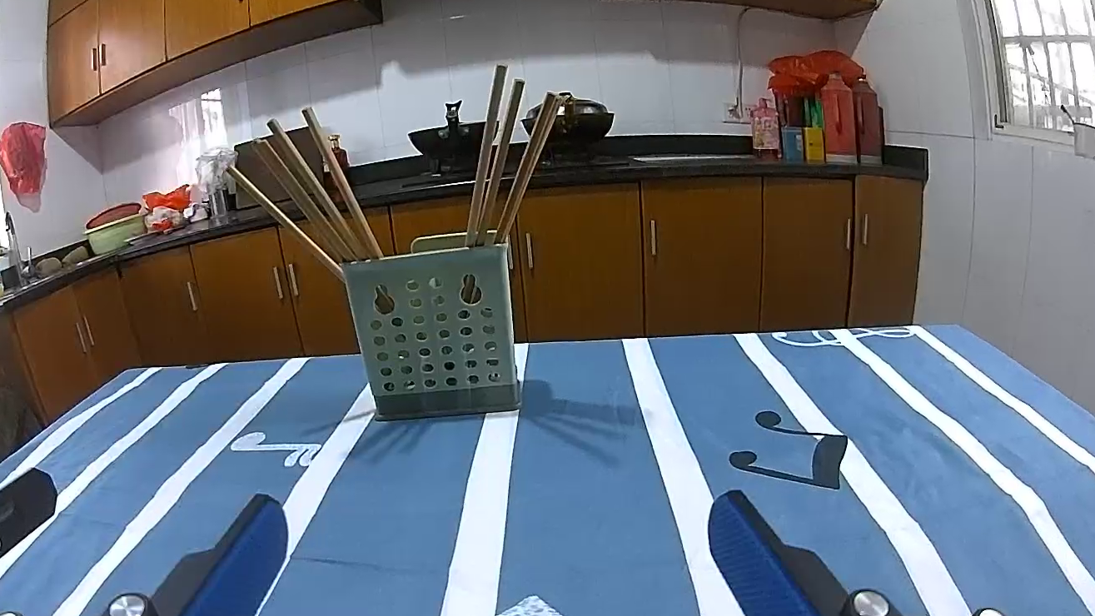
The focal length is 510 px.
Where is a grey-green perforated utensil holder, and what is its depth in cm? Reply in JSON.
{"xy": [434, 324], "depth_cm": 40.4}
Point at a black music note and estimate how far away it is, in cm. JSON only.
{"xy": [827, 455], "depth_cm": 31.3}
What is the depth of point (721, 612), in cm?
21.4
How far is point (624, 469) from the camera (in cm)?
34.0
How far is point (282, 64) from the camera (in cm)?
178.1
